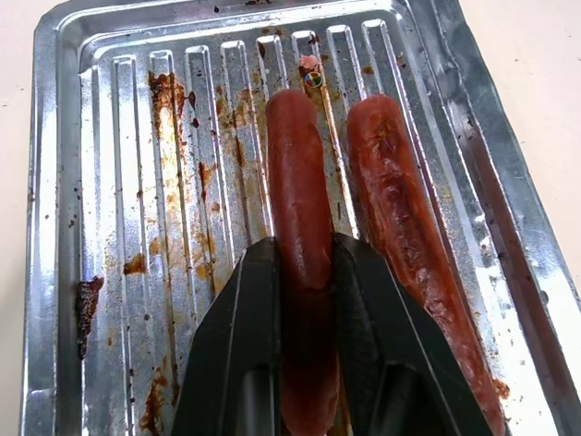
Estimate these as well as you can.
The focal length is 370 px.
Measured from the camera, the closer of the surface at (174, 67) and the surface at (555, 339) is the surface at (555, 339).
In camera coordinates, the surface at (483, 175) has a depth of 11 cm.
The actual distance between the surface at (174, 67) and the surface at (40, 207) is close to 6 cm.
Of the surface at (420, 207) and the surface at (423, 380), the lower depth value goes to the surface at (423, 380).
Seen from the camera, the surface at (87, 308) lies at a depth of 10 cm.
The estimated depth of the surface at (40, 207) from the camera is 10 cm.
